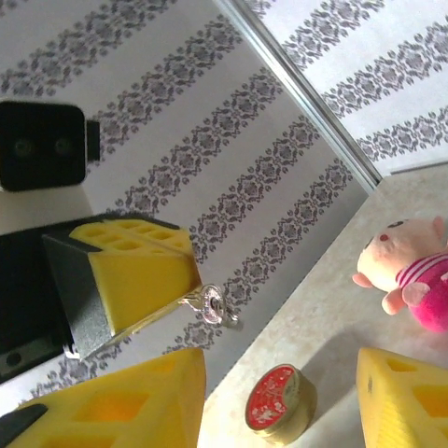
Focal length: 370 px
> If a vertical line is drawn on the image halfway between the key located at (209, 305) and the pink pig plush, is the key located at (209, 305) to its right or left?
Left.
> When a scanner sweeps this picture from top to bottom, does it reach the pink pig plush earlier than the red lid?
Yes.
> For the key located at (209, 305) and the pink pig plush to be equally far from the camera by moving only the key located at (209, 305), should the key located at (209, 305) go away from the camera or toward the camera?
Away from the camera.
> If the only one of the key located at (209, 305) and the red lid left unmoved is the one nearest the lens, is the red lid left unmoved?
No.
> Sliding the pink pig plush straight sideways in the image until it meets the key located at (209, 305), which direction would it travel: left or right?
Left.
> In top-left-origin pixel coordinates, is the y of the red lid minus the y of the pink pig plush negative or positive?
Positive.
